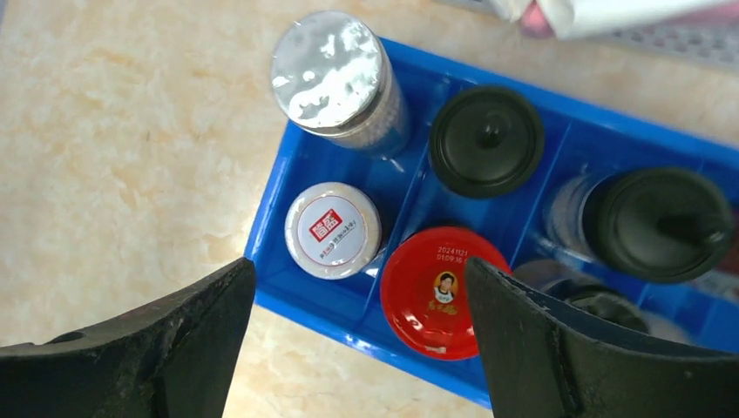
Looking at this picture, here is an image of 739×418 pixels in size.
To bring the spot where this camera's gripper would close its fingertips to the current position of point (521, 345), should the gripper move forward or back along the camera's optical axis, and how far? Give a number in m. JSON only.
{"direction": "back", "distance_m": 0.054}

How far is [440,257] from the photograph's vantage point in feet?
0.61

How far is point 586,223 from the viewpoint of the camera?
212mm

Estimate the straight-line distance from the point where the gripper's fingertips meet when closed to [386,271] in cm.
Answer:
4.6

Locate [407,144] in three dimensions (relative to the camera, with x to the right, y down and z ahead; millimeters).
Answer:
(32, -57, 322)

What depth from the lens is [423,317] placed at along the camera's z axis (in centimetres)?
18.7

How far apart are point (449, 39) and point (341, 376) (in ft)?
1.03

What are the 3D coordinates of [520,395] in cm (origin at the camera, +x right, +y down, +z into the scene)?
(3.9, 4.8, 9.6)

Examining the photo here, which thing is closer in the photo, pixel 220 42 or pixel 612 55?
pixel 612 55

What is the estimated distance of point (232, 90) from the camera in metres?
0.35

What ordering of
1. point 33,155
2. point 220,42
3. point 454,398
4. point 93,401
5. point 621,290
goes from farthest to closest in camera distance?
point 33,155 > point 220,42 > point 454,398 > point 621,290 > point 93,401

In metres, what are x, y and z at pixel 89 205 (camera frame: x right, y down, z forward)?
(-0.293, -0.007, 0.389)

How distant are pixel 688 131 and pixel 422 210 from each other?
0.21 m

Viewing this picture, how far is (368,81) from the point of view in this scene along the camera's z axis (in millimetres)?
174

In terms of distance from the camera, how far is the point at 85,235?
0.39m

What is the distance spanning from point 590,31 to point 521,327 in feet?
0.56

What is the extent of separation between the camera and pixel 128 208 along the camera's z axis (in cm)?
38.0

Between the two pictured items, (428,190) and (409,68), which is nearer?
(409,68)

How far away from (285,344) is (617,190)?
0.30m

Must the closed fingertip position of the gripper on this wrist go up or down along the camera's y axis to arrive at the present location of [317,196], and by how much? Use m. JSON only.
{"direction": "up", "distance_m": 0.030}

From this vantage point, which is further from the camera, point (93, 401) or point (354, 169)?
point (354, 169)

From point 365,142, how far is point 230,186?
7.28 inches

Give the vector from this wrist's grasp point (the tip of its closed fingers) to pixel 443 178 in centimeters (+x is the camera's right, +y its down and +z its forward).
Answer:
(4.5, -3.9, 6.3)

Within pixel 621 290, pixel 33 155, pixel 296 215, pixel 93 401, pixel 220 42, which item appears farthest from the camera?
pixel 33 155

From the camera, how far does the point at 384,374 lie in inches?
13.33

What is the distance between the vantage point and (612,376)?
61 millimetres

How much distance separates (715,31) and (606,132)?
3.85 inches
